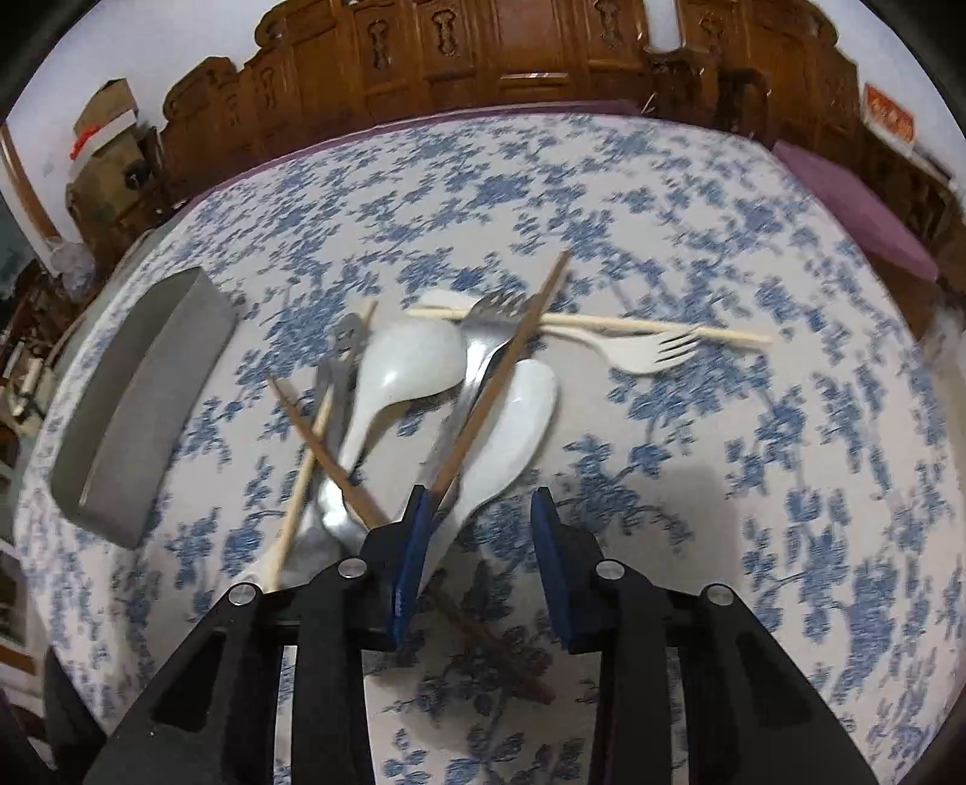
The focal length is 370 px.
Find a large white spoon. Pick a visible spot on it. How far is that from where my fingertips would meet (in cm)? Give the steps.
Where the fingertips would meet: at (484, 510), depth ≈ 12.9 cm
Large white spoon: at (501, 453), depth ≈ 14.8 cm
Ahead = object depth - fingertip depth = 14.8 - 12.9 = 1.9 cm
Right of the fingertips ≈ 0.7 cm
Down from the fingertips ≈ -1.8 cm
Total distance = √(ahead² + right² + down²) = √(1.9² + 0.7² + (-1.8)²) = 2.7 cm
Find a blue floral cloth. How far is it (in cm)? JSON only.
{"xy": [793, 475], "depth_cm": 12.2}
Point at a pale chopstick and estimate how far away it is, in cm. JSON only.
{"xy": [565, 320], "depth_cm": 17.6}
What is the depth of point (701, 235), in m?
0.214
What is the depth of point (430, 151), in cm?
36.7
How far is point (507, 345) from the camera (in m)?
0.167
